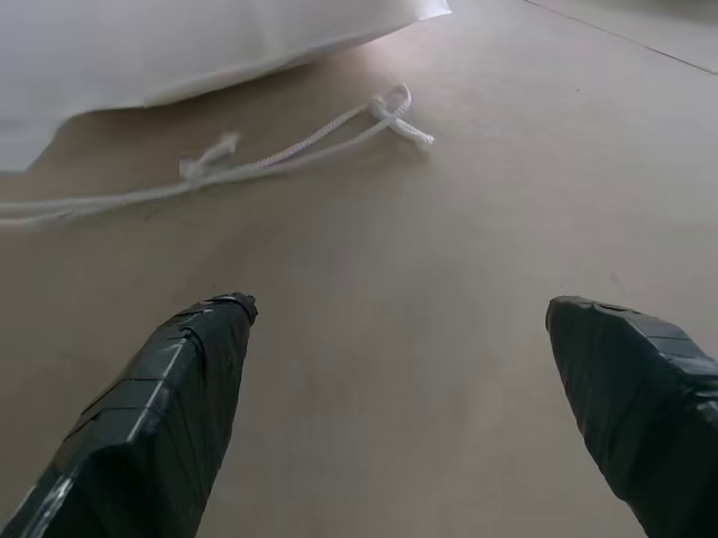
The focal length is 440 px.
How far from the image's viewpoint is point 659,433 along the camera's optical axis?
6.3 centimetres

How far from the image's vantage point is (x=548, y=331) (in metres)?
0.12

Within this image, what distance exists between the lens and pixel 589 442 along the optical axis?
7.8 cm

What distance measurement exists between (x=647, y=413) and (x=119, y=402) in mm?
74

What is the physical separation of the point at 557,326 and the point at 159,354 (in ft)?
0.27

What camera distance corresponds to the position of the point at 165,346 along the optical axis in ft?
0.22

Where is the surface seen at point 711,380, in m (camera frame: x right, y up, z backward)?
(0.051, -0.016, -0.062)

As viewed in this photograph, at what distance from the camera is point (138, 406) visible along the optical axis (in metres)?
0.06

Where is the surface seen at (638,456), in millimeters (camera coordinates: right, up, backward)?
(42, -28, -64)

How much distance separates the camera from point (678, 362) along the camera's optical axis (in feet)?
0.21

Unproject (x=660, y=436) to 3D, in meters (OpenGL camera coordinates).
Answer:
(0.044, -0.024, -0.062)

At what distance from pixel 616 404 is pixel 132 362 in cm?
7.5

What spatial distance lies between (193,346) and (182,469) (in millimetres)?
18

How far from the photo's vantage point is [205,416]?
0.07m

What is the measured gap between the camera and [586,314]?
0.09 metres

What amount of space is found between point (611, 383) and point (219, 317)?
68 millimetres

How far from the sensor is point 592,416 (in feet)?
0.25
